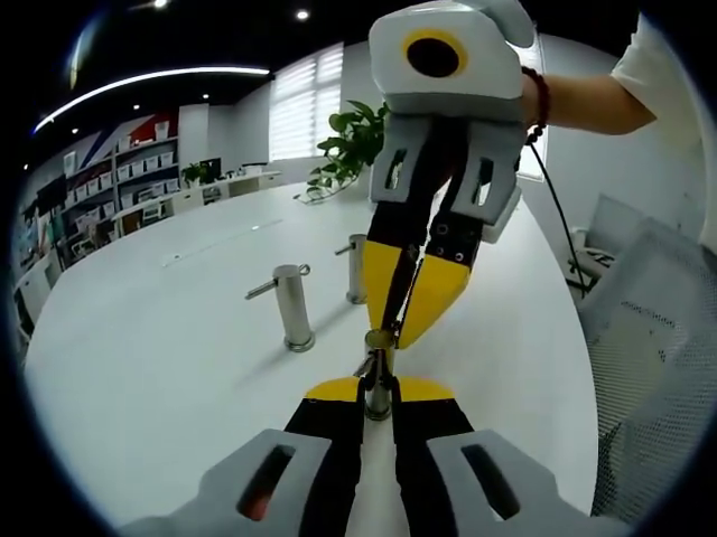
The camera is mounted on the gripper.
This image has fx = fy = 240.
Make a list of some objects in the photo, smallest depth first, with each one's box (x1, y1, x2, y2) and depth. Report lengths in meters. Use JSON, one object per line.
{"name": "green potted plant", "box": [307, 101, 388, 199], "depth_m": 0.684}
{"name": "green potted plant", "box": [181, 163, 208, 188], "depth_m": 2.266}
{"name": "white window blind", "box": [269, 44, 344, 161], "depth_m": 2.721}

